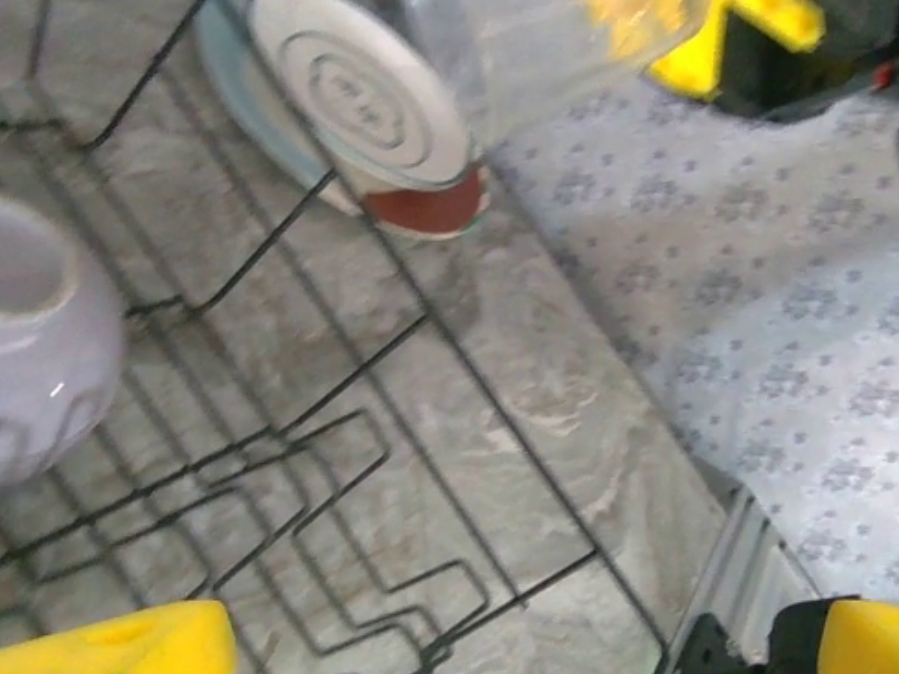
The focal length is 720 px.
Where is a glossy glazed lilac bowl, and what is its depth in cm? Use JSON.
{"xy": [19, 305], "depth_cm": 23.3}
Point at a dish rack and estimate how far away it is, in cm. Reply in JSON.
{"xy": [243, 476], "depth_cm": 36.5}
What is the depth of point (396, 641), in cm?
38.1
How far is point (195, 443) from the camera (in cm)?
35.4
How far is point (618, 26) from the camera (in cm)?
21.8
